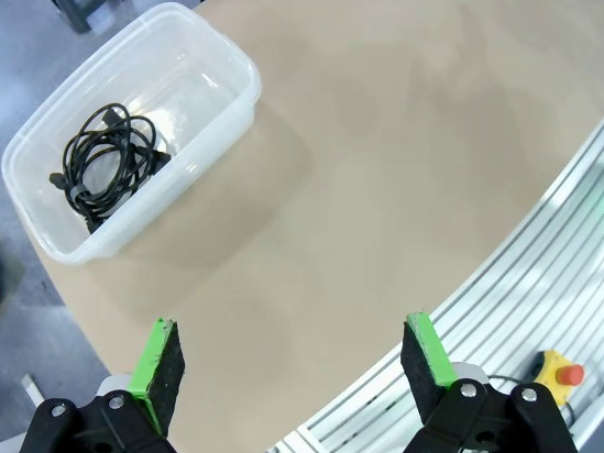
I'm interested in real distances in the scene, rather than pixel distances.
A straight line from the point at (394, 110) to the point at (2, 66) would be 2.205 meters long.
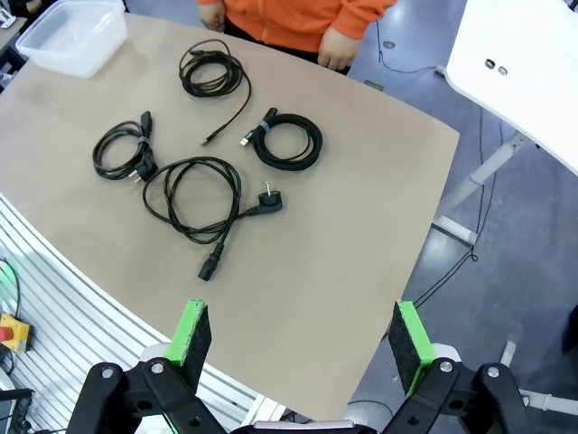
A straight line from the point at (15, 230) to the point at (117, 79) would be 0.509 meters long.
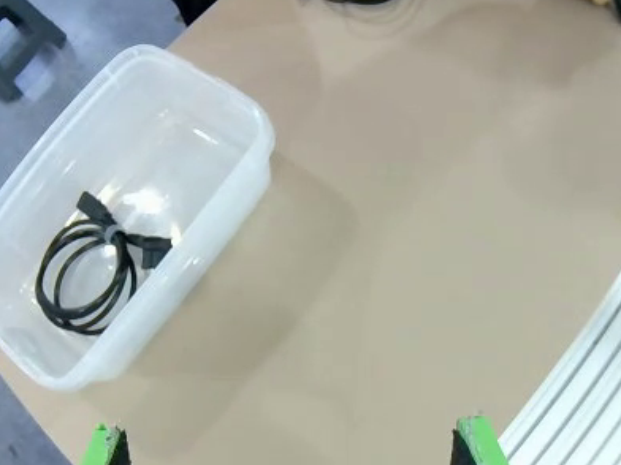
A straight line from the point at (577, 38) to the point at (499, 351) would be 0.408 meters long.
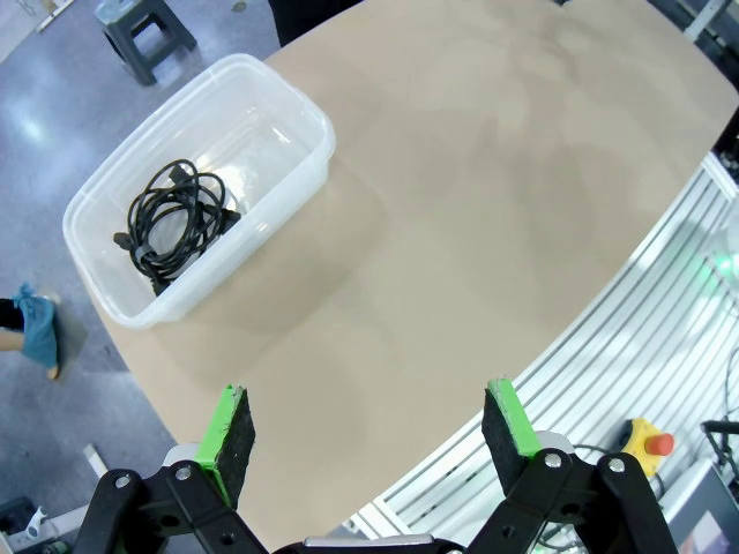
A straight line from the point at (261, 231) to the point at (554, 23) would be 0.624 meters long.
